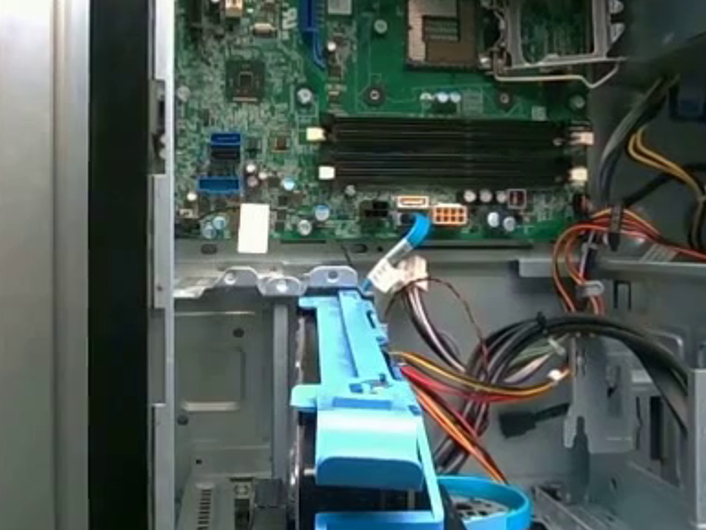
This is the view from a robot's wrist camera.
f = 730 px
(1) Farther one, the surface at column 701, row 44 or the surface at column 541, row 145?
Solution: That would be the surface at column 541, row 145.
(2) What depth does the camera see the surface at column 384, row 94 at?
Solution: Approximately 40.1 centimeters.
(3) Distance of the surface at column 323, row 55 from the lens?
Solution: Approximately 39.0 centimeters.
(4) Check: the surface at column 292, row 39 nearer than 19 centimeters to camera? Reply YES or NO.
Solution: NO
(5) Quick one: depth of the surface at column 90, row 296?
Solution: Maybe 22.9 centimeters.
